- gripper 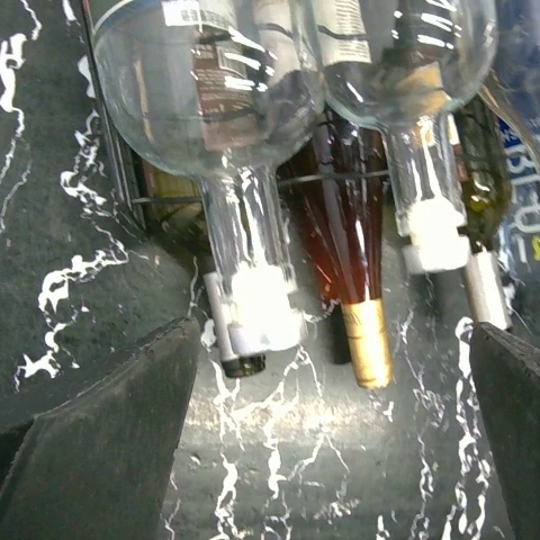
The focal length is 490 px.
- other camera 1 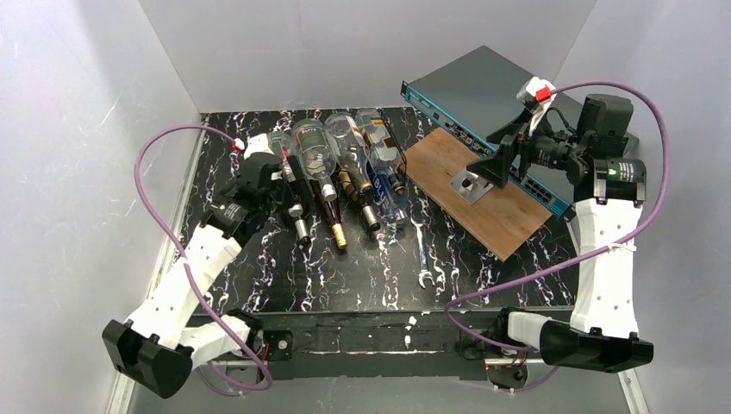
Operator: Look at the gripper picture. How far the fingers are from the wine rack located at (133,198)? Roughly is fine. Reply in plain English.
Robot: approx 8 inches
